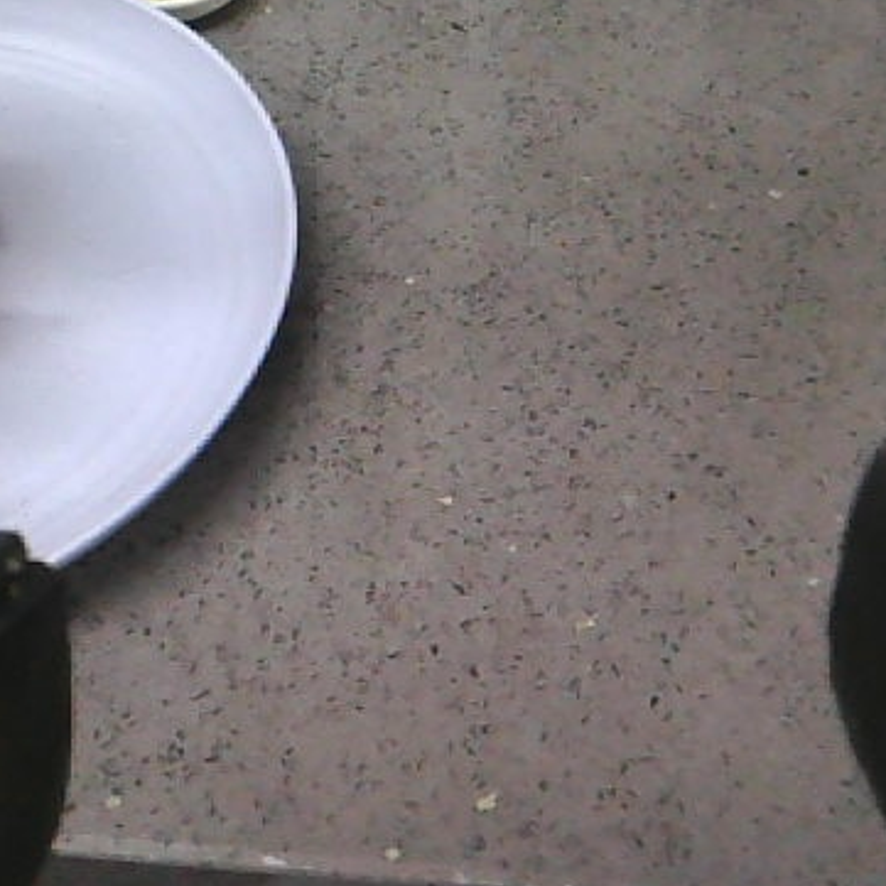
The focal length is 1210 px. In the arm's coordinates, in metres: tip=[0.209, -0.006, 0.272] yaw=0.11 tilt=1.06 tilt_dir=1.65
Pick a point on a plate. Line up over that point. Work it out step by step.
Plate: at (8, 381)
Going straight down, the gripper lands: below the picture
Error right in the picture ≈ -0.105 m
Error up in the picture ≈ 0.134 m
Picture right, in the arm's axes = (cos(yaw), sin(yaw)) = (cos(0.11), sin(0.11)) = (0.994, 0.110)
Picture up, in the arm's axes = (-sin(yaw), cos(yaw)) = (-0.110, 0.994)
Move = error right · picture right + error up · picture up = -0.105 · (0.994, 0.110) + 0.134 · (-0.110, 0.994) = (-0.119, 0.122) m
New position = tip + move = (0.209, -0.006) + (-0.119, 0.122) = (0.090, 0.116) m
Length of the move = √((-0.119)² + 0.122²) = 0.170 m
Lined up to begin with (within 0.02 m)? 0.170 ≥ 0.02, so no
